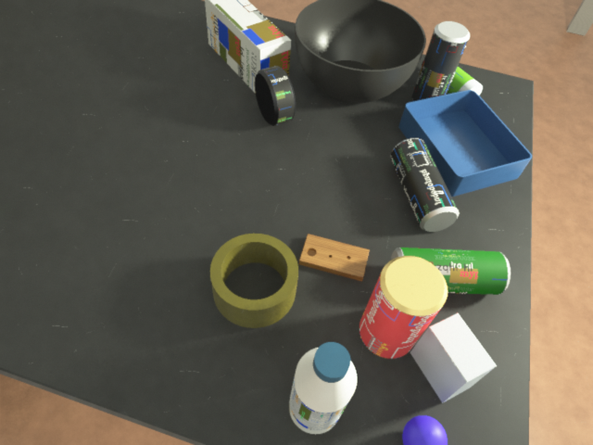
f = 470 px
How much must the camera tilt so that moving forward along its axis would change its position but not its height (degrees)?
Approximately 54 deg.
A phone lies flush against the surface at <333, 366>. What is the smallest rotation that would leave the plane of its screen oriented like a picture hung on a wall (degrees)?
Approximately 90 deg.
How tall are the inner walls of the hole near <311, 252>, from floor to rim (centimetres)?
Approximately 0.6 cm.
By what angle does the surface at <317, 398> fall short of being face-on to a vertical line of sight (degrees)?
Approximately 63 deg.
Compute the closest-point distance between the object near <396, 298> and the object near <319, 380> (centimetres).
Approximately 6.1 cm.
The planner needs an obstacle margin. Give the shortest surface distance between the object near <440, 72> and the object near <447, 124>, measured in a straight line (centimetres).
Approximately 1.1 cm.
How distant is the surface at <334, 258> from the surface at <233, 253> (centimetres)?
Approximately 13.1 cm.
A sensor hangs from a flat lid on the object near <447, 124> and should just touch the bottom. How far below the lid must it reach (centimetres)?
Approximately 4.1 cm.
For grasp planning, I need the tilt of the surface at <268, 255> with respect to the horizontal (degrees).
Approximately 90 deg.
